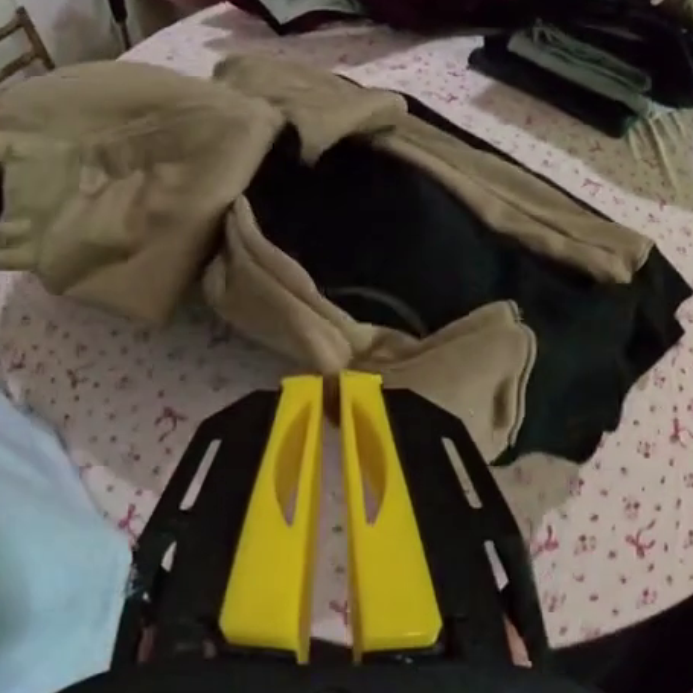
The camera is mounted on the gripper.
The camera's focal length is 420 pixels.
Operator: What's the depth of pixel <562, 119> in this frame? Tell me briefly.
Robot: About 0.517m from the camera.
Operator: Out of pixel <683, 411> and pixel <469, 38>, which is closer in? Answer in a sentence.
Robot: Pixel <683, 411> is nearer.
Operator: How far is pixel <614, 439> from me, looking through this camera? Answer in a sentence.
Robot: Pixel <614, 439> sits about 0.318m away.
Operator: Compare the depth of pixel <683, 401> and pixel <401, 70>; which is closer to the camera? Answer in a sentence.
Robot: Pretty sure it's pixel <683, 401>.
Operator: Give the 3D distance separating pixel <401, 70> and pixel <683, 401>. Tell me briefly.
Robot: About 0.577m, straight-line.
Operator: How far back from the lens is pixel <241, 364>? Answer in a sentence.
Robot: It's 0.363m away.
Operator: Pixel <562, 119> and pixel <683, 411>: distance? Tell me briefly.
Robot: Looks like 0.424m.
